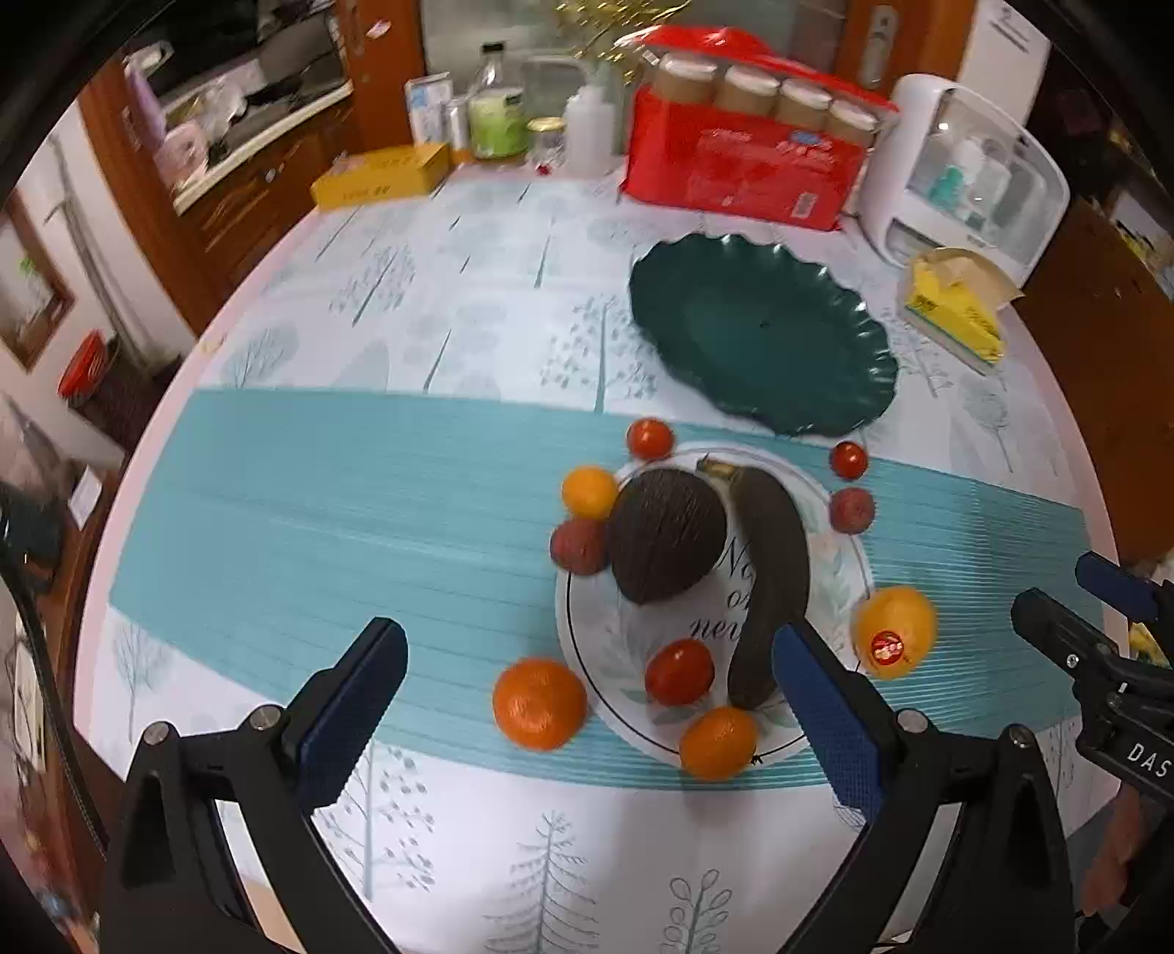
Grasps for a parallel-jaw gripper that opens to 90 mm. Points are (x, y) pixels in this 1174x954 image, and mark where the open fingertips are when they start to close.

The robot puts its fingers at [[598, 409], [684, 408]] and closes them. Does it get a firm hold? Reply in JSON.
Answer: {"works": false, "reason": "misses"}

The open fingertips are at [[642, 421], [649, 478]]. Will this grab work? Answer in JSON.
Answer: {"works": true}

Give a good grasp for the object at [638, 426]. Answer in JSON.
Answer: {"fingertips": [[602, 420], [699, 471]]}

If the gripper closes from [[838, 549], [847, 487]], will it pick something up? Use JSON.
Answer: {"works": true}

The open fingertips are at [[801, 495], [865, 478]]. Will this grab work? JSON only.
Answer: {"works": false, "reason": "slips"}

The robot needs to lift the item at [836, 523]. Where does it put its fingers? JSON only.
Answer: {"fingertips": [[822, 486], [867, 548]]}

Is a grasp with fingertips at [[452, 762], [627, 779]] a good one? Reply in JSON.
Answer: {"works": false, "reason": "misses"}

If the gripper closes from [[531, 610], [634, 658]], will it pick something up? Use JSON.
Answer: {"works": false, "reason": "misses"}

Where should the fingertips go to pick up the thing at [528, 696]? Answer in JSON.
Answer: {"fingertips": [[542, 768], [543, 641]]}

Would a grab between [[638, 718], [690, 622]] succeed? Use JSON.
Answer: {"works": true}

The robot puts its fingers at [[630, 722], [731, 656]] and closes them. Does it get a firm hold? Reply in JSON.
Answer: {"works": false, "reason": "blocked"}

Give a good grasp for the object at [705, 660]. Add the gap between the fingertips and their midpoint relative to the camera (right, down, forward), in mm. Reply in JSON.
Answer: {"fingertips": [[636, 703], [712, 649]], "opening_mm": 50, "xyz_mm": [48, 94, 220]}

